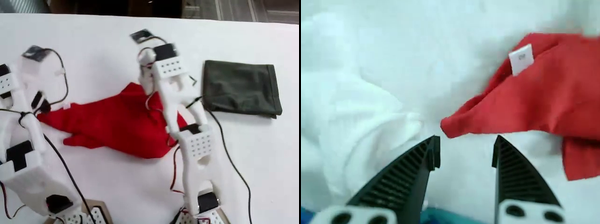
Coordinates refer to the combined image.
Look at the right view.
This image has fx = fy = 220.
Operator: What's the camera's distance to the point at x=530, y=91 in meters? Reply in plain English.
Robot: The point at x=530, y=91 has a depth from the camera of 0.155 metres.
Operator: For this image, is the white tag located at x=521, y=59 less than 0.1 metres away from the camera?
Robot: no
Operator: Using depth, how far is the point at x=342, y=16 from the white tag located at x=521, y=59 in meters? Reply in plain English.
Robot: Measured point to point, the point at x=342, y=16 and the white tag located at x=521, y=59 are 0.134 metres apart.
Operator: i need the depth for the point at x=342, y=16
Report lengths in meters. Reply in plain English.
Robot: The scene depth at the point at x=342, y=16 is 0.161 metres.
Operator: Need depth of the point at x=592, y=55 from the camera. Report lengths in meters. Reply in plain English.
Robot: From the viewpoint of this photo, the point at x=592, y=55 is 0.147 metres away.
